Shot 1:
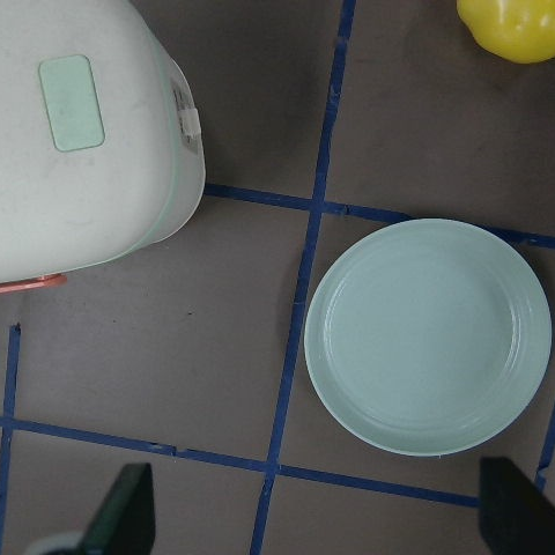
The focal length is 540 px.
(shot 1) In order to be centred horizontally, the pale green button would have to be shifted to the right.
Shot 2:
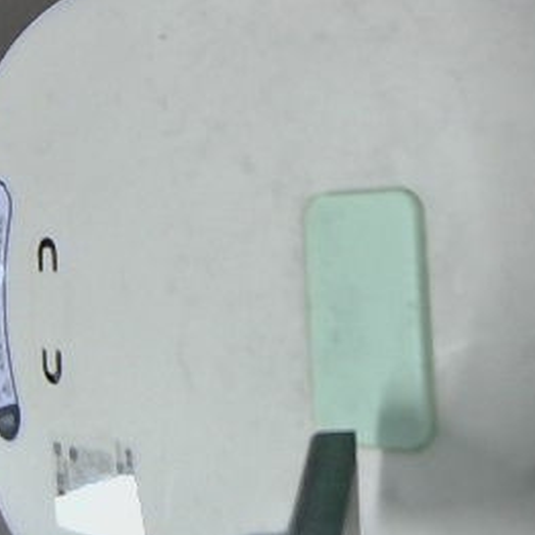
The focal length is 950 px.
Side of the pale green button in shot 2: right.
